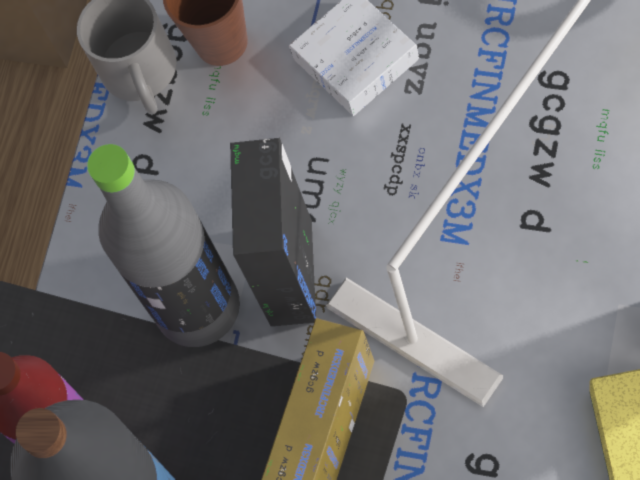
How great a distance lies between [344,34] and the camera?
1525mm

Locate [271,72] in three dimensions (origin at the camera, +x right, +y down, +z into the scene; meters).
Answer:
(-0.044, -0.153, 1.553)

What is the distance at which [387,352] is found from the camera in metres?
1.438

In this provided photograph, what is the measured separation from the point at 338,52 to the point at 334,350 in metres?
0.302

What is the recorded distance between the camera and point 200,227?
1324 mm

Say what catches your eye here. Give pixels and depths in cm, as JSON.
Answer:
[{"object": "bottle", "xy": [163, 252], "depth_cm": 128.4}, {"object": "box", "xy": [272, 232], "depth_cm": 130.5}]

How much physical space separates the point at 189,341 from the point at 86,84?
50.46 inches

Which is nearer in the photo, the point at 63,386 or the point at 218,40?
the point at 63,386

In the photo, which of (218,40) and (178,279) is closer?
(178,279)

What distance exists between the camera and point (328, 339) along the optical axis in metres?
1.362

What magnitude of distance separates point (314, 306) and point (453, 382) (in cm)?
13.8

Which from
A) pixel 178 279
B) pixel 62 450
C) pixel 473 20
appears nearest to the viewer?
pixel 62 450

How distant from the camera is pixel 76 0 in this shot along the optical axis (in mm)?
2670

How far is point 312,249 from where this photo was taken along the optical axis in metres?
1.477

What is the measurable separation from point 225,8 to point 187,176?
162mm

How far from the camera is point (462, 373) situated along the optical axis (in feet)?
4.623

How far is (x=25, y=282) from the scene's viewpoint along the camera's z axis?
8.368 feet

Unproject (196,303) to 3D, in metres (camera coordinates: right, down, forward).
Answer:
(-0.100, 0.051, 1.378)
